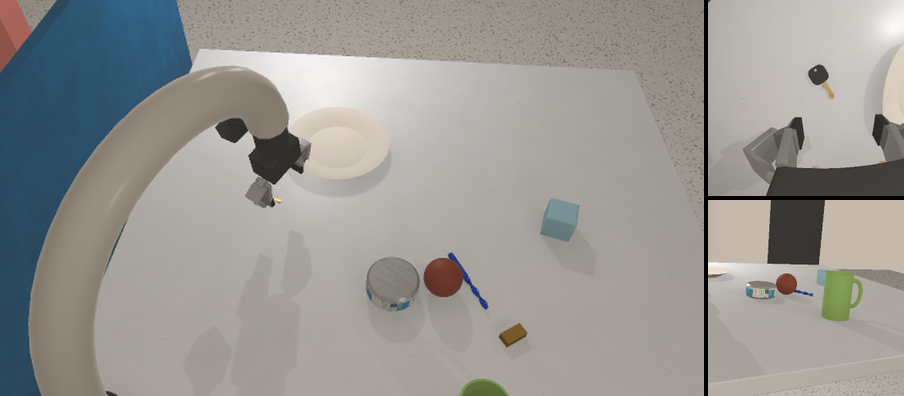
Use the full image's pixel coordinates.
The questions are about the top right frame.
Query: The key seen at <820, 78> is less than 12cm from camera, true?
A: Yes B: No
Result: B
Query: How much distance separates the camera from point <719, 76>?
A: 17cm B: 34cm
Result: A
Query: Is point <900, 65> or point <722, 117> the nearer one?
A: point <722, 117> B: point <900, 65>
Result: B
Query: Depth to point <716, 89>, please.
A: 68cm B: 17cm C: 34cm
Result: B
